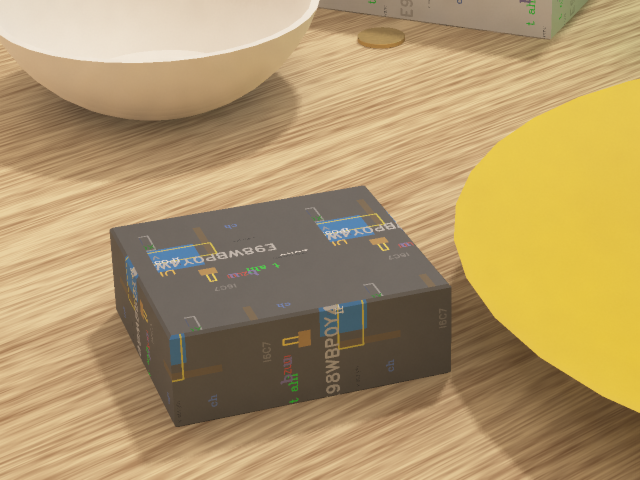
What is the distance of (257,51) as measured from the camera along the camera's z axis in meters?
0.655

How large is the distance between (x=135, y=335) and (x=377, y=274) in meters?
0.073

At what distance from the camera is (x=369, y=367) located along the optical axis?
1.681 ft

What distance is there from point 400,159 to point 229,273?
14.7 centimetres

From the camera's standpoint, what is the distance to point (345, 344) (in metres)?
0.507

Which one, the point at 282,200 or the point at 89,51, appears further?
the point at 89,51

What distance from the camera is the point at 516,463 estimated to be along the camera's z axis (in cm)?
48.2

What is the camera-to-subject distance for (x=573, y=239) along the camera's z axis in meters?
0.569

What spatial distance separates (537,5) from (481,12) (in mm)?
24

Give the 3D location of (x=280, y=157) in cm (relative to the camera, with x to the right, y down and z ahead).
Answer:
(-1.4, -2.9, 65.4)

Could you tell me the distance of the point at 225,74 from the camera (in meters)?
0.654

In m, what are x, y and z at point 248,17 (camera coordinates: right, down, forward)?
(-0.028, -0.087, 0.732)

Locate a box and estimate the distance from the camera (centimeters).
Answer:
[279, 304], 50.2 centimeters

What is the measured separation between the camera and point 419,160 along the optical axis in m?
0.649

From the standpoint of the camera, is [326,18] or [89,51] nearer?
[89,51]

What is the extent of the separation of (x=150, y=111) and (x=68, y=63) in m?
0.036

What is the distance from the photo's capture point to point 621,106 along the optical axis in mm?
631

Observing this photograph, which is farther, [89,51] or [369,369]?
[89,51]
